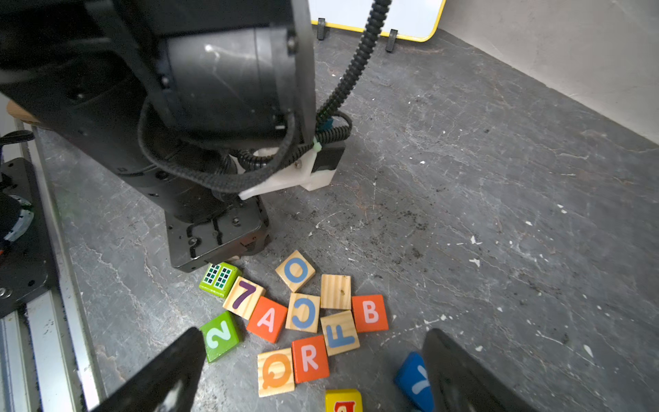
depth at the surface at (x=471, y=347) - 8.5 in
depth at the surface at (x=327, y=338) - 8.1 in
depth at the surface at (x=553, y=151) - 12.8 in
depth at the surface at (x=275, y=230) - 10.7 in
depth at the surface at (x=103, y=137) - 3.7 in
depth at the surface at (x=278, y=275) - 9.7 in
